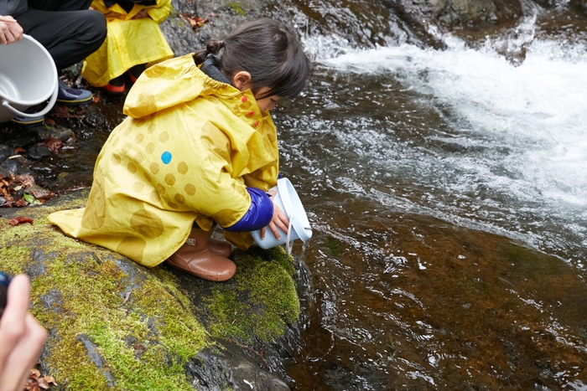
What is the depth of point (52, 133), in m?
5.309
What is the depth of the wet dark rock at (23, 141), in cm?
503.1
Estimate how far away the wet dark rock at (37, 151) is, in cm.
502.7
